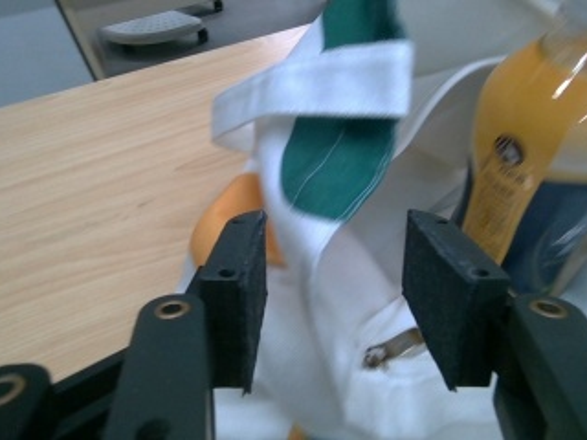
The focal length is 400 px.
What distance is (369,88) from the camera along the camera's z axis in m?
0.13

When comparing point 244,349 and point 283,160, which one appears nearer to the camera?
point 244,349

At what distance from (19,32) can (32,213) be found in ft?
3.77

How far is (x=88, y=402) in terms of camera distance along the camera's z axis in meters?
0.07

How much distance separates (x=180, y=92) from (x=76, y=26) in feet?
3.51

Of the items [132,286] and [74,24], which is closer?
[132,286]

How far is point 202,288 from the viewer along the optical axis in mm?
74

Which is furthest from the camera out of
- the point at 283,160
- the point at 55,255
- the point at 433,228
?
the point at 55,255

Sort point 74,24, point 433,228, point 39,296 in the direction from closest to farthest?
point 433,228, point 39,296, point 74,24

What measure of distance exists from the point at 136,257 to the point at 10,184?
0.14m

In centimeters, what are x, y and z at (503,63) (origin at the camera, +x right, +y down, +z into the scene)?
(7.2, -5.4, 13.5)

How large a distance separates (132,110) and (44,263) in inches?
6.79

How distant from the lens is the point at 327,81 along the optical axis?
0.460 feet

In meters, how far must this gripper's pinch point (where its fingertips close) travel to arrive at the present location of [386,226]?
0.13

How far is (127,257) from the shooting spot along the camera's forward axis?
253 mm

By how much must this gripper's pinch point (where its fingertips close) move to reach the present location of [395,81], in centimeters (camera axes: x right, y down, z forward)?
(2.2, -5.1, 1.5)

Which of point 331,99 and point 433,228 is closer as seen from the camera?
point 433,228

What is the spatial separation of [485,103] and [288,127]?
0.07 meters

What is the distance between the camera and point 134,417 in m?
0.05

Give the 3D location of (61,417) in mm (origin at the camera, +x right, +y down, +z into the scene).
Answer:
(-36, 31, 62)

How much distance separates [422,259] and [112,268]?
213 mm

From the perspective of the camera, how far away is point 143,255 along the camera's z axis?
25.3cm

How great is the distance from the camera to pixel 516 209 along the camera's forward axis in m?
0.14

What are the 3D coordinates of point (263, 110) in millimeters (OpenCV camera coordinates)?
(-12, -43, 157)

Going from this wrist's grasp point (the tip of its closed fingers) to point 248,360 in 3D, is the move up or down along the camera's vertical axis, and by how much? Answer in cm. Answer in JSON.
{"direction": "down", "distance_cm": 2.2}

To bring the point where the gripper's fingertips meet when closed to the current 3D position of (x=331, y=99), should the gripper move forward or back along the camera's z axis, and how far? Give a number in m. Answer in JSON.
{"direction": "forward", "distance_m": 0.027}

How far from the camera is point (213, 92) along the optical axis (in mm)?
380
